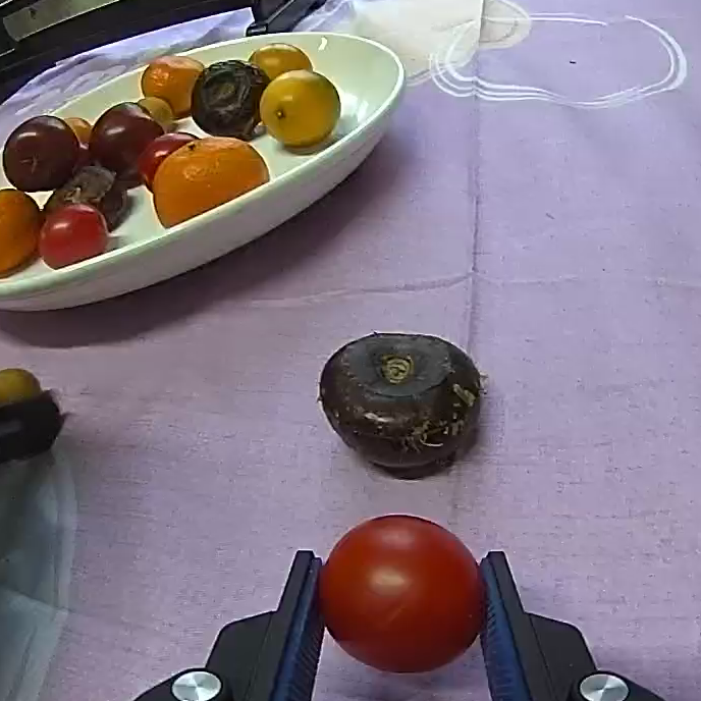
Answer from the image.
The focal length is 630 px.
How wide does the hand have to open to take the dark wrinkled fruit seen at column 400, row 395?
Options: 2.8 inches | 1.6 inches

1.6 inches

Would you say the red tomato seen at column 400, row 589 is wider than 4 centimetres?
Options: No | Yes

No

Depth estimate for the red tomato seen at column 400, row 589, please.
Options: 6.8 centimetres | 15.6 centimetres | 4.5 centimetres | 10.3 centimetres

10.3 centimetres

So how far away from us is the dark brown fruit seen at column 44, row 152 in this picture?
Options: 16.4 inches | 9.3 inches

9.3 inches

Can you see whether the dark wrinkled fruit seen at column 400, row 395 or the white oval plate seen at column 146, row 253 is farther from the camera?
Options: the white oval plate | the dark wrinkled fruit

the white oval plate

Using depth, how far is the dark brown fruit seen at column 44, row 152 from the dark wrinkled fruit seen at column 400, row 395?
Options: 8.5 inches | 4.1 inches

8.5 inches

